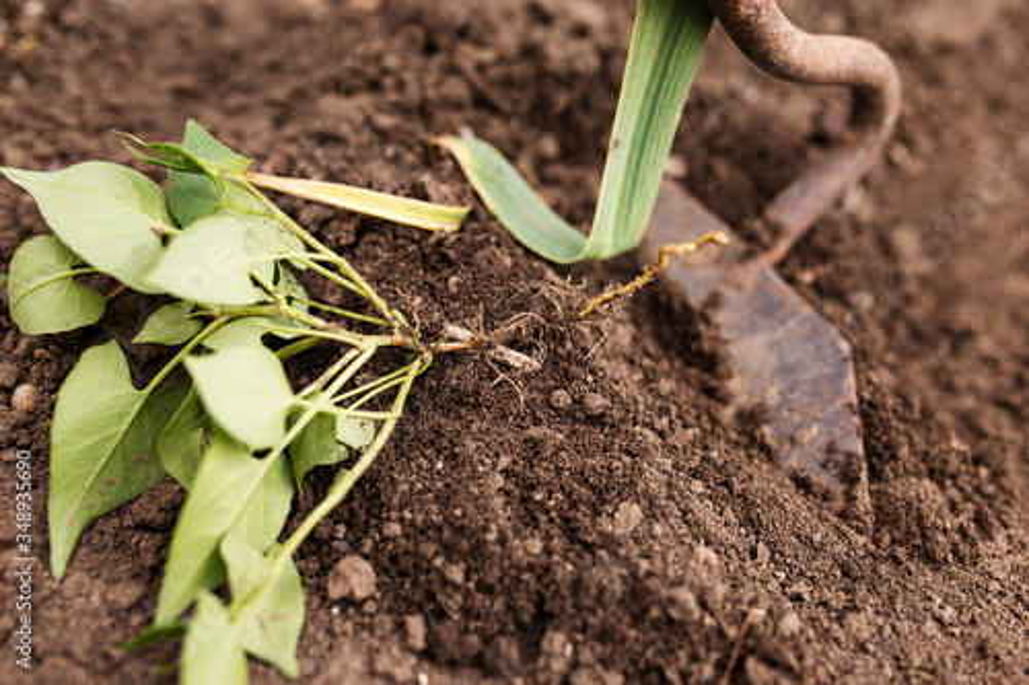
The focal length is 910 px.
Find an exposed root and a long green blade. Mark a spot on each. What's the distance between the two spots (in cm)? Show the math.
Exposed root: at (653, 270), depth ≈ 22.2 cm
Long green blade: at (367, 202), depth ≈ 24.8 cm
Gap across the image ≈ 7.7 cm
Depth gap = 24.8 - 22.2 = 2.6 cm
Distance = √(gap across the image² + depth gap²) = √(7.7² + 2.6²) = 8.1 cm
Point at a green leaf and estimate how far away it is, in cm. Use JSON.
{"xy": [101, 445], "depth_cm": 20.5}
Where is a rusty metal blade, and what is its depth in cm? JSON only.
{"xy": [770, 350], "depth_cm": 28.0}
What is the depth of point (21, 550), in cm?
20.4
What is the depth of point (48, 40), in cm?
33.5
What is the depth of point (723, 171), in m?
0.331
